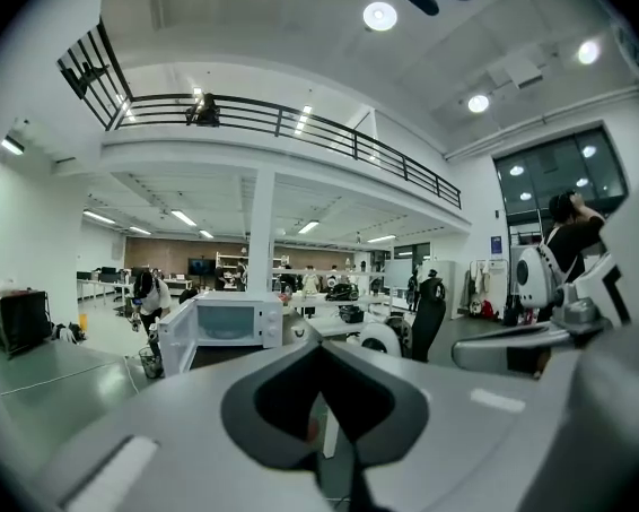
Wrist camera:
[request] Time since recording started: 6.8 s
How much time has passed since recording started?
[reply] 6.8 seconds have passed since recording started.
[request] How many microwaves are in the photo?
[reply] There is one microwave.
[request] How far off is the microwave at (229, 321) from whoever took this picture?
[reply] 0.77m.
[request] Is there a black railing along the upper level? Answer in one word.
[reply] Yes
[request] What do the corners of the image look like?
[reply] The corners are darkened, as is common with a very wide-angle lens.
